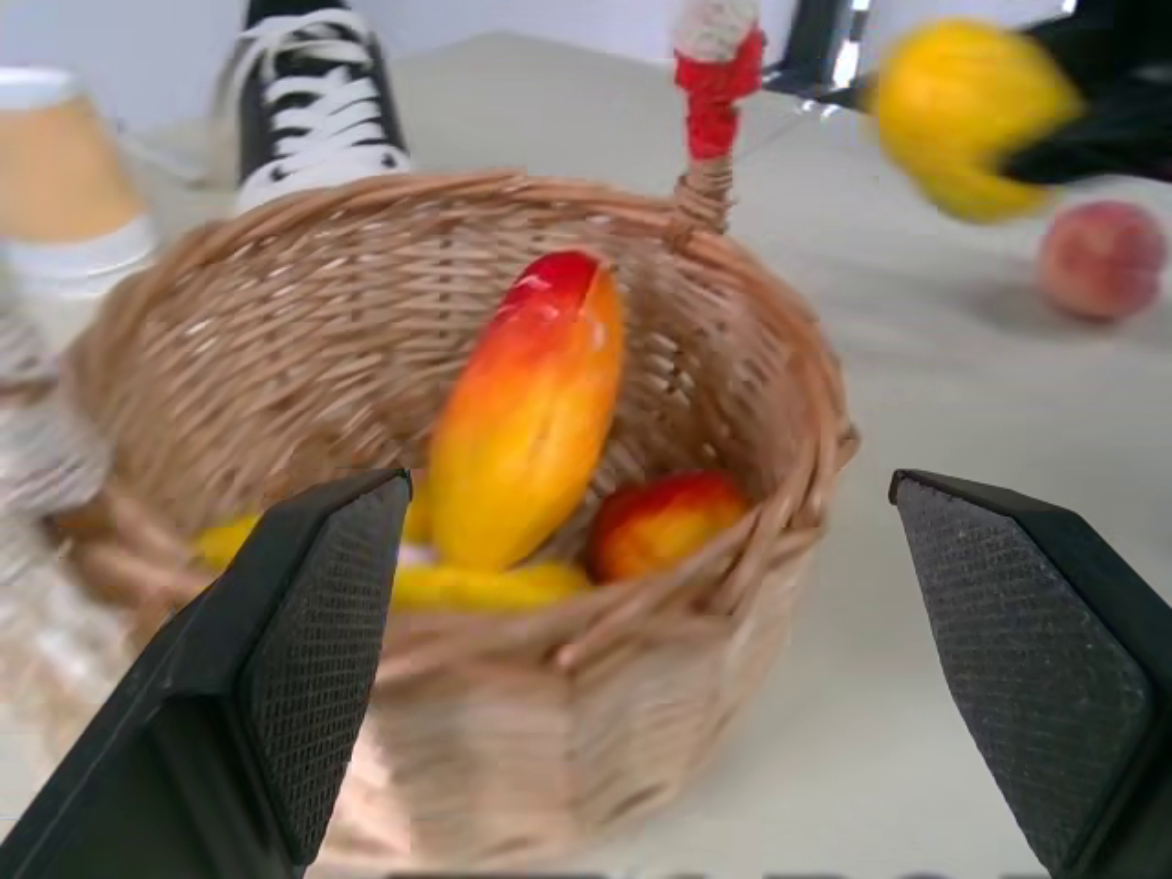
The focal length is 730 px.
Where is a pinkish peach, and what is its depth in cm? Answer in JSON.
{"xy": [1097, 259], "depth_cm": 37.8}
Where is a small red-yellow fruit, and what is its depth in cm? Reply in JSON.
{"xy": [665, 520], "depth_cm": 20.4}
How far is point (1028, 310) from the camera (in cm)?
40.8
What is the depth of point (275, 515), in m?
0.079
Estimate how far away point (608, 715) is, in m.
0.148
